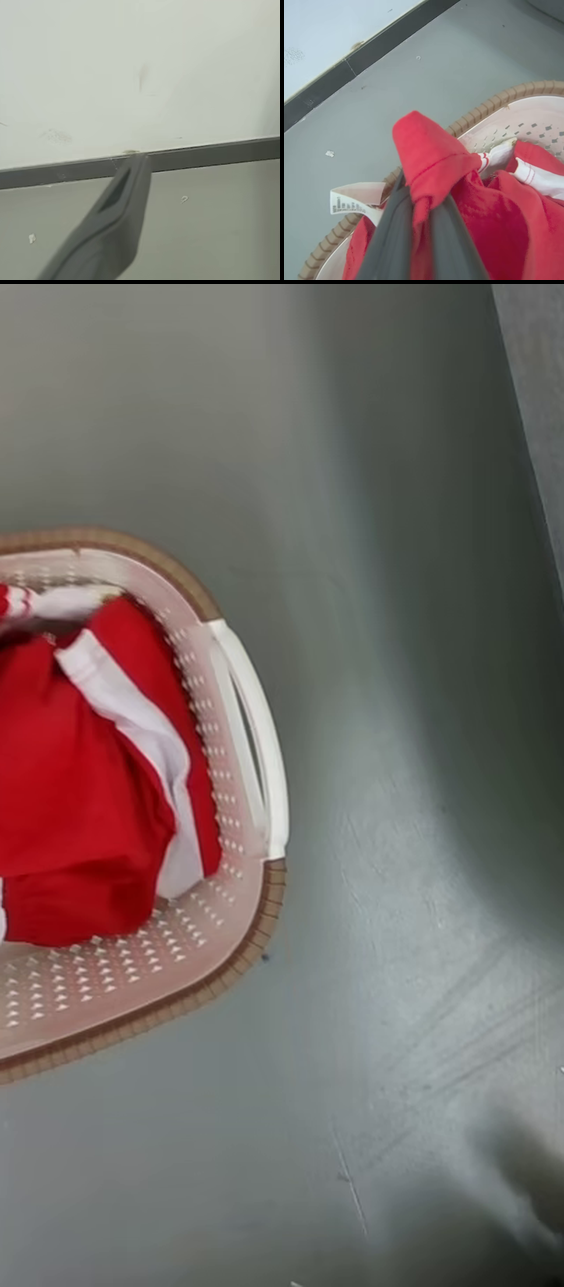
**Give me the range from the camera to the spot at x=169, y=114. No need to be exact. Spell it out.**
Five hundred nine millimetres.

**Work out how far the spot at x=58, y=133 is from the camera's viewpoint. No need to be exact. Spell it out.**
Five hundred seventy-five millimetres.

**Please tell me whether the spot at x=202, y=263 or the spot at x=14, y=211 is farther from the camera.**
The spot at x=14, y=211.

